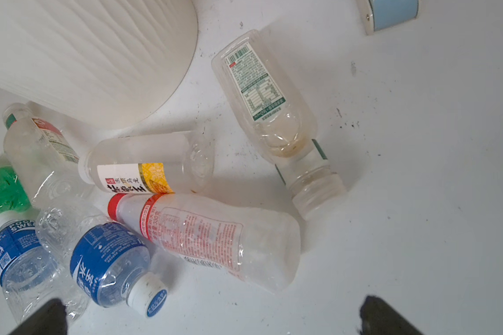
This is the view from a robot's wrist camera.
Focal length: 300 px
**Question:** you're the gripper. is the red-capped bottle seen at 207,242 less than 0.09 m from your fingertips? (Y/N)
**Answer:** N

